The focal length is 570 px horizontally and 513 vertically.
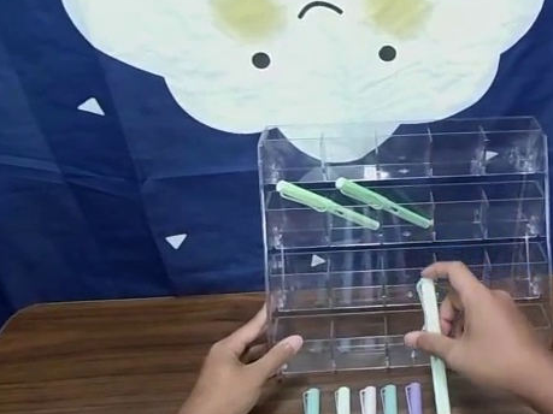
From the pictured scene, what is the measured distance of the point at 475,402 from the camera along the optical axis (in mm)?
584

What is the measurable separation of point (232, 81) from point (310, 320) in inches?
13.27

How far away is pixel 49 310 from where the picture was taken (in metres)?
0.856

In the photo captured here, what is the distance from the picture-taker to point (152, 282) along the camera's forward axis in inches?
32.17

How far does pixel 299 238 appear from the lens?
75.2cm

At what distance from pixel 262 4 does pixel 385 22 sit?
12.4cm

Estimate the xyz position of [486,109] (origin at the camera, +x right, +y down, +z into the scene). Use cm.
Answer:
(23.4, -12.3, 60.5)

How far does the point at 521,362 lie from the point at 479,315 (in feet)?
0.175

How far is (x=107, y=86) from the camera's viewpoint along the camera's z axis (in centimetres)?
64.0

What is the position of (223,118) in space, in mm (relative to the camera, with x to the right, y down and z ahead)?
(-55, -108, 658)

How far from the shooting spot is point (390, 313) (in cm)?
69.5

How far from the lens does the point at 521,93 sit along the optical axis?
588 mm

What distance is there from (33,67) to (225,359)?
0.378 metres

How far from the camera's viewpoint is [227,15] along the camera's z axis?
0.601 meters

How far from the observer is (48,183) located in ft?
2.391

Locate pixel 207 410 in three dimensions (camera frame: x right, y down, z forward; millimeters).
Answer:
(-60, 207, 546)
